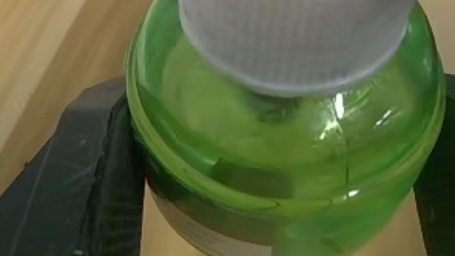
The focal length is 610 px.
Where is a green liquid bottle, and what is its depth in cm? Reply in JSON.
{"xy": [287, 154], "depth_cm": 6.6}
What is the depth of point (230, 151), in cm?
6.7
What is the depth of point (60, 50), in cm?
28.1
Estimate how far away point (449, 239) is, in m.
0.075
